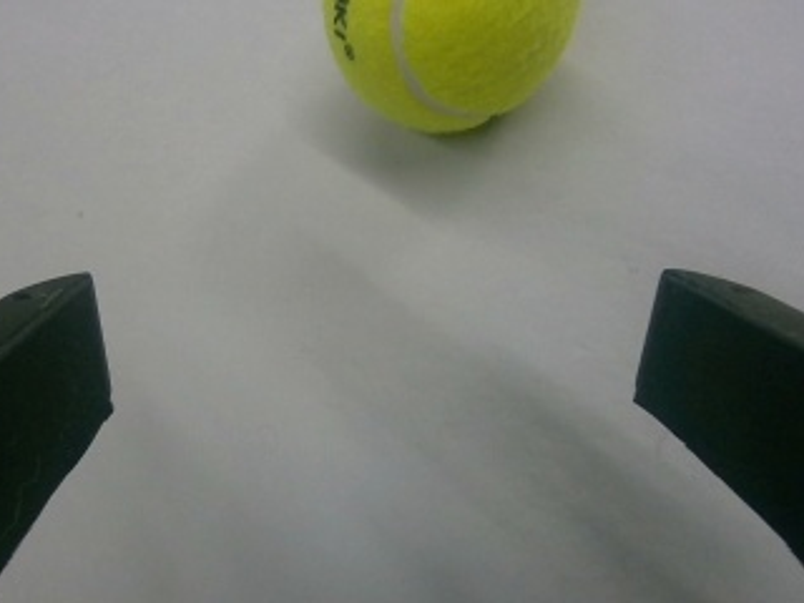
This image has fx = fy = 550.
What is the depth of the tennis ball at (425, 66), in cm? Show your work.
Real size: about 5.3 cm
Opposite edges: (340, 66), (554, 66)
Size in pixels = 554 - 340 = 214 px
Distance = focal length * real size / size in pixels = 550 * 5.3 / 214 = 13.6 cm
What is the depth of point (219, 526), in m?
0.134
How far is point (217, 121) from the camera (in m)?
0.191
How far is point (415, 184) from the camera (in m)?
0.159
